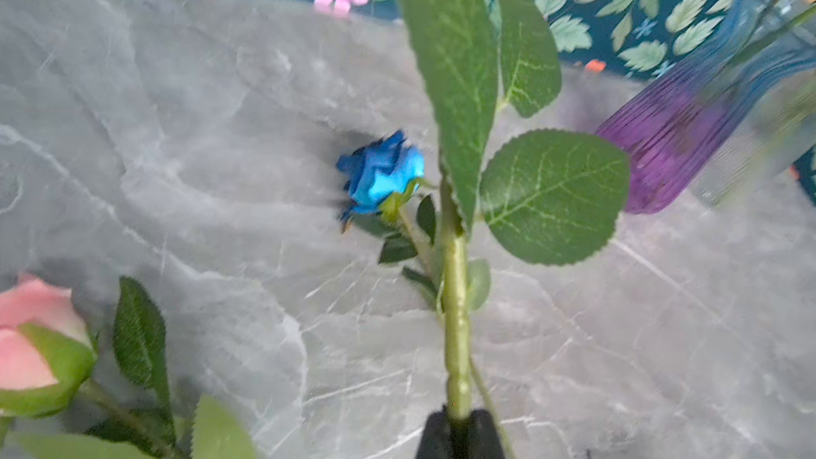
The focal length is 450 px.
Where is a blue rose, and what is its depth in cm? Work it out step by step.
Position in the image: (383, 166)
Edge pixels: (345, 189), (422, 156)
Size in pixels = sqrt((422 - 345)^2 + (189 - 156)^2) = 84 px
Real size: about 6.0 cm
Distance from the camera = focal length * real size / size in pixels = 450 * 6.0 / 84 = 32.1 cm
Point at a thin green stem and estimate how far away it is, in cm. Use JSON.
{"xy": [94, 392], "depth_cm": 22.2}
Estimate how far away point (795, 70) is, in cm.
35.2
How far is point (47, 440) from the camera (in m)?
0.200
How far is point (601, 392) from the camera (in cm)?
35.4
